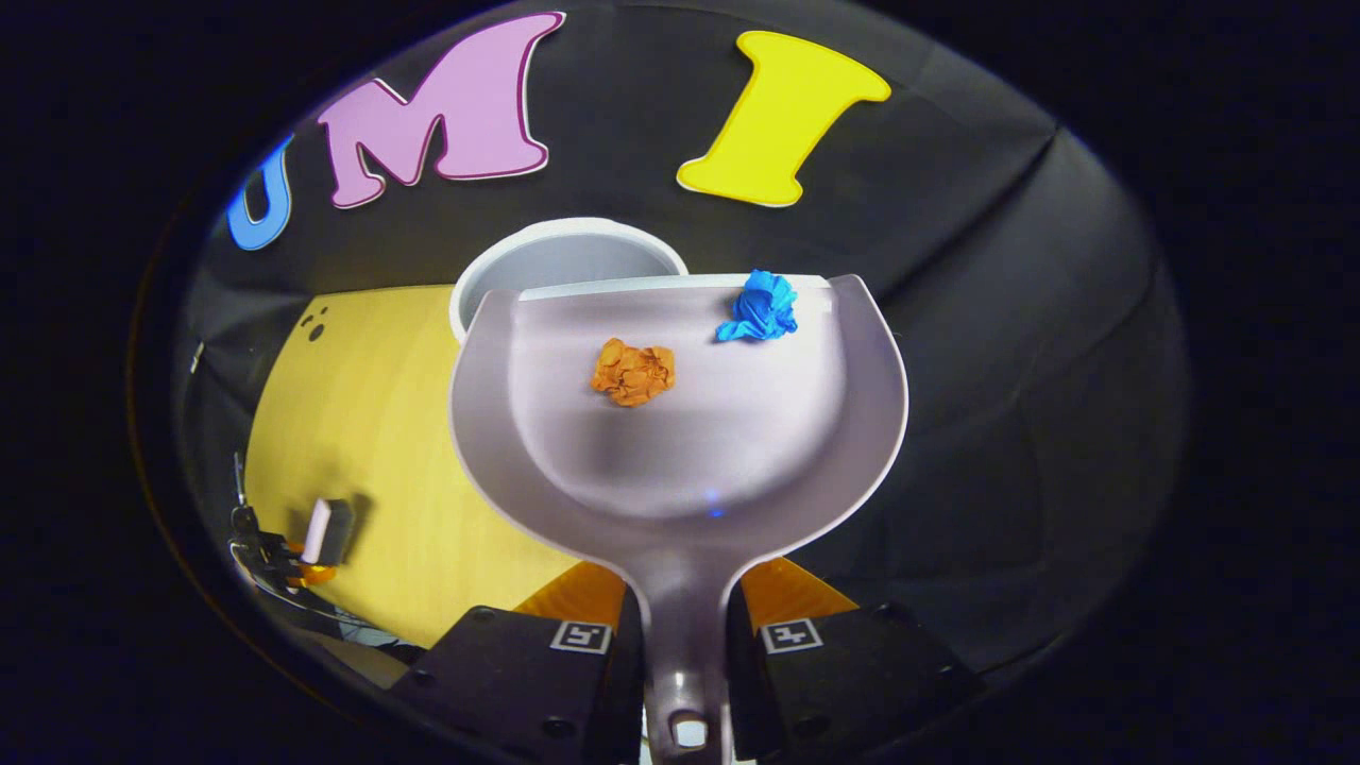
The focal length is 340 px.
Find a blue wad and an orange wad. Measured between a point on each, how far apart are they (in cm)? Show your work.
Blue wad: pixel (758, 307), depth ≈ 16.6 cm
Orange wad: pixel (634, 371), depth ≈ 16.0 cm
Offset across the image ≈ 7.2 cm
Depth offset = 16.6 - 16.0 = 0.6 cm
Total distance = √(offset across the image² + depth offset²) = √(7.2² + 0.6²) = 7.2 cm
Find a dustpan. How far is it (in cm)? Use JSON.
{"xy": [680, 446], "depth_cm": 16.0}
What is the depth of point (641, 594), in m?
0.091
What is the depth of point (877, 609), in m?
0.063
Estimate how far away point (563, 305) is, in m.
0.172
